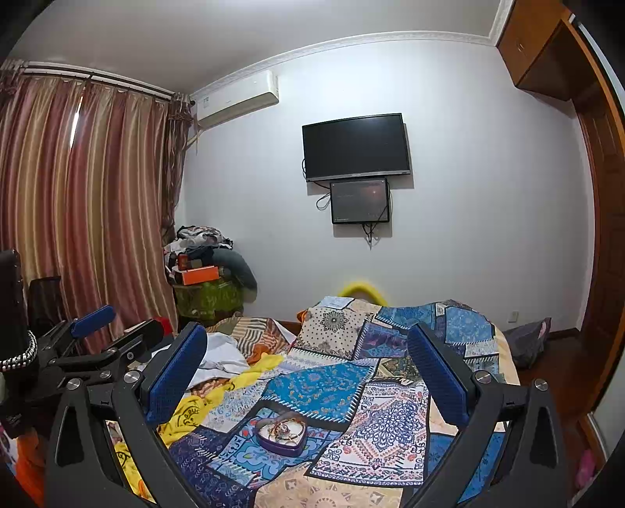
- The surface at 302,236: more than 1.3 m from the lens or not? Reply YES or NO.
- YES.
- What's the camera's distance to the surface at 483,170?
- 1.24 m.
- Depth of the surface at 412,129 from the viewer?
- 1.39 m.
- Taking 1.3 m as the threshold, is the surface at 210,84 beyond it from the camera? Reply YES or NO.
- YES.
- Which is nearest the camera out of the surface at 386,301 and the surface at 462,193?
- The surface at 462,193.
